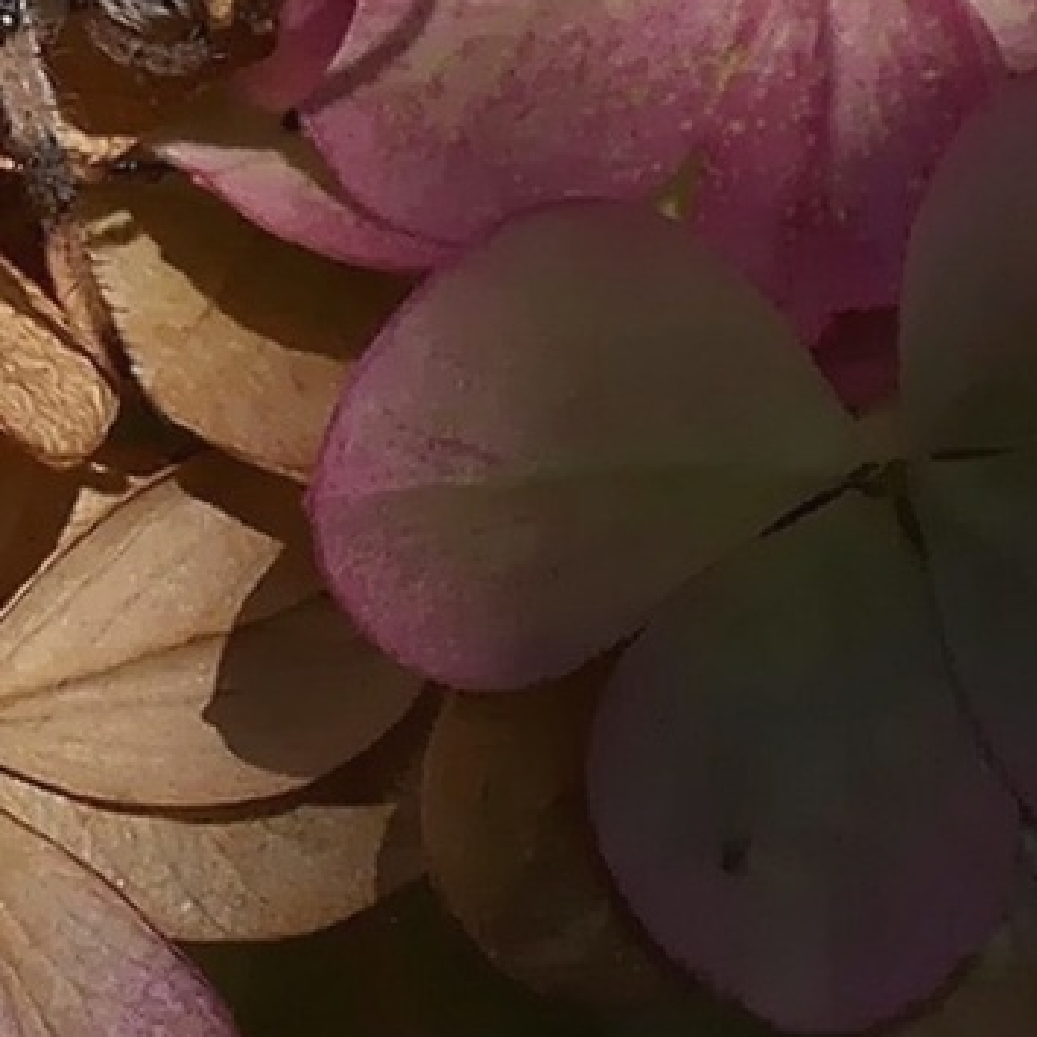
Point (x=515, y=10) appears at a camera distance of 13 cm.
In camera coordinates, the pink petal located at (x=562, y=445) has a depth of 13 cm.
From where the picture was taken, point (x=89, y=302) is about 13 cm away.
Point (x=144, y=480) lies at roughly 14 cm from the camera.
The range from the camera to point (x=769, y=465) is 13 cm.
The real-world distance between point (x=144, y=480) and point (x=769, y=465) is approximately 2 cm.
